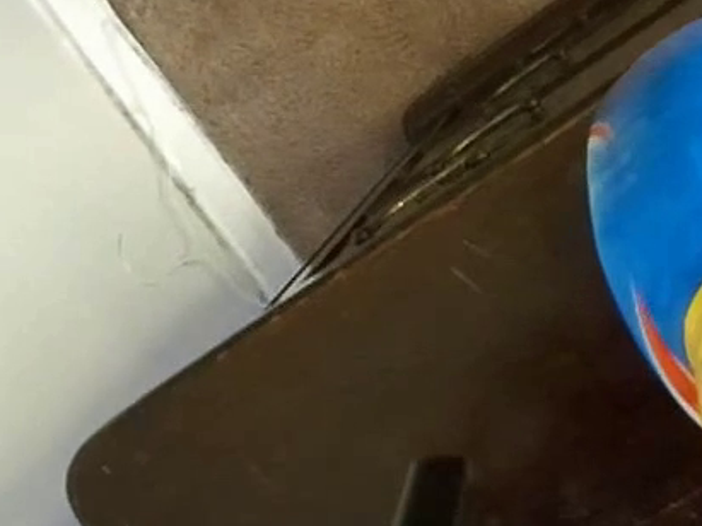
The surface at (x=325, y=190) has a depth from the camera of 4.3 feet.
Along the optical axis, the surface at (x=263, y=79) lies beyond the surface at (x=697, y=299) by 3.3 feet.
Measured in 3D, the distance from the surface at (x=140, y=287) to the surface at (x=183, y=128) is 0.8 feet.
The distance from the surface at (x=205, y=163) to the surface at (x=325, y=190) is 0.4 feet.
